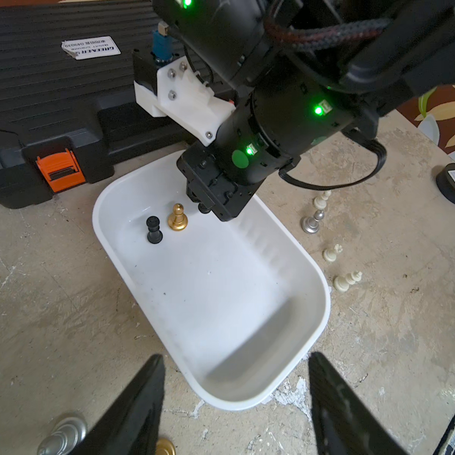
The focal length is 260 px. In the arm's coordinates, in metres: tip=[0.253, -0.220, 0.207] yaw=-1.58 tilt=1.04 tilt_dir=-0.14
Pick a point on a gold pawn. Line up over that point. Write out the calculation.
Gold pawn: at (178, 218)
Where the gripper would land: (207, 382)
Error right in the image ~ -0.043 m
Error up in the image ~ 0.170 m
Image right, in the arm's axes = (cos(yaw), sin(yaw)) = (cos(-1.58), sin(-1.58)) = (-0.009, -1.000)
Image up, in the arm's axes = (-sin(yaw), cos(yaw)) = (1.000, -0.009)
Move = error right * image right + error up * image up = -0.043 * (-0.009, -1.000) + 0.170 * (1.000, -0.009) = (0.170, 0.041) m
New position = tip + move = (0.253, -0.220) + (0.170, 0.041) = (0.423, -0.179) m
Length of the move = sqrt(0.170**2 + 0.041**2) = 0.175 m
Already lined up (within 0.02 m)? 0.175 >= 0.02, so no
